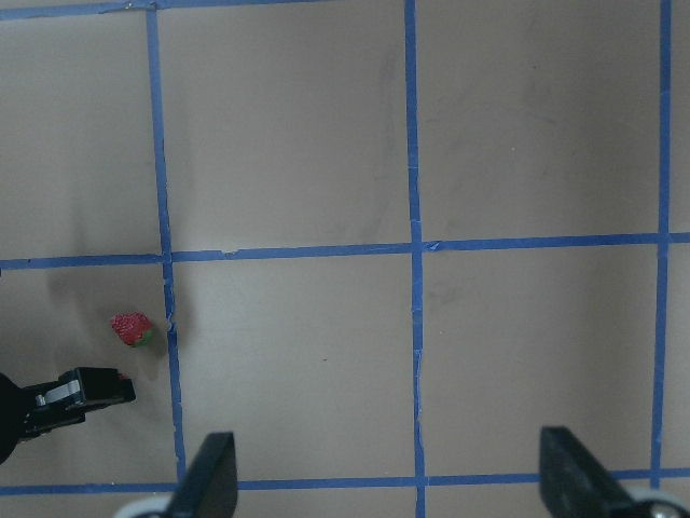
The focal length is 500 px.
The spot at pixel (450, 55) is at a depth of 18.2in.
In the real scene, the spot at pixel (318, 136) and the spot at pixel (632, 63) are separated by 11.7in, point to point.
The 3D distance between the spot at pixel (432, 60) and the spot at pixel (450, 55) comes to 0.7in.
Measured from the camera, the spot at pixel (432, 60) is 18.3in away.
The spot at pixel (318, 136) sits 18.6in from the camera.
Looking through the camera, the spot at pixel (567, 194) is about 18.7in away.
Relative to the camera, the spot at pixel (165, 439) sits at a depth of 20.1in.
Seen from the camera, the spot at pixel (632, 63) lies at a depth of 18.1in.
